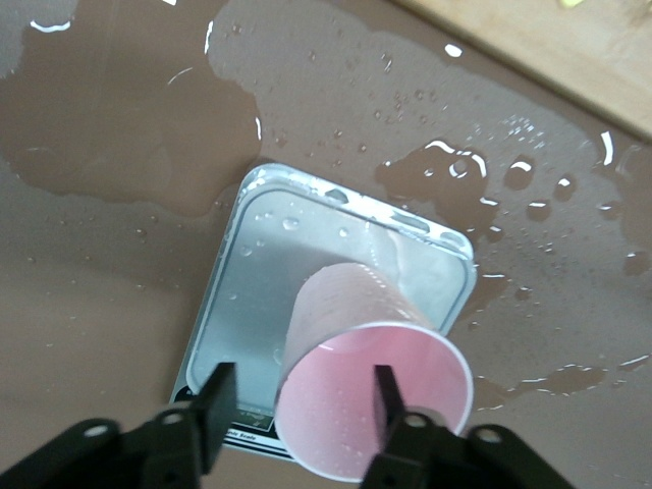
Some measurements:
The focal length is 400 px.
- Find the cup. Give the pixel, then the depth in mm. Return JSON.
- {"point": [346, 315], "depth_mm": 150}
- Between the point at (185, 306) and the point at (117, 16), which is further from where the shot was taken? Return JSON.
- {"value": "point at (185, 306)"}
